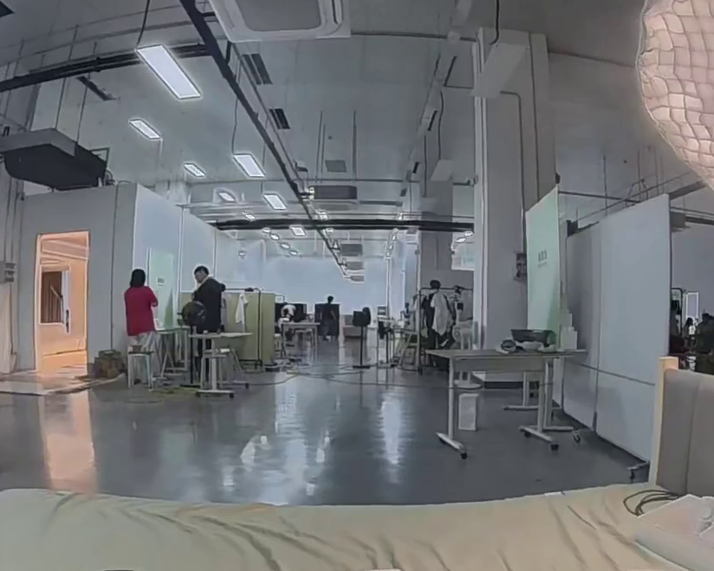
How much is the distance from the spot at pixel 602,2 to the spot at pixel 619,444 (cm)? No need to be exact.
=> 542 centimetres
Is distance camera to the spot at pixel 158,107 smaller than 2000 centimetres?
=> yes
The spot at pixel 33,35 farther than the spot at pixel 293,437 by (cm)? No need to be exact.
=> 146 centimetres
